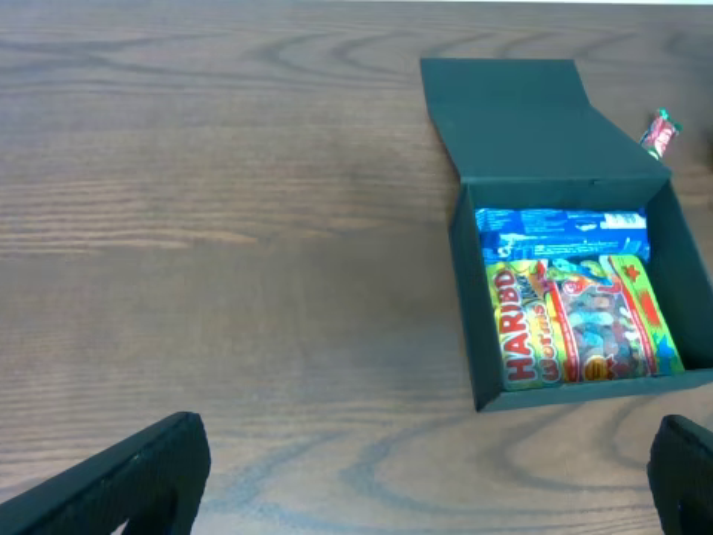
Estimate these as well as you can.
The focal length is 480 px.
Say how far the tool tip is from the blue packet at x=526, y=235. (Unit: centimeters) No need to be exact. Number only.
37
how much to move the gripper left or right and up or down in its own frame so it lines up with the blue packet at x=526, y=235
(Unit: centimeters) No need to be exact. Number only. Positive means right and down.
(9, 10)
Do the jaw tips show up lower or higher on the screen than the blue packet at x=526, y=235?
lower
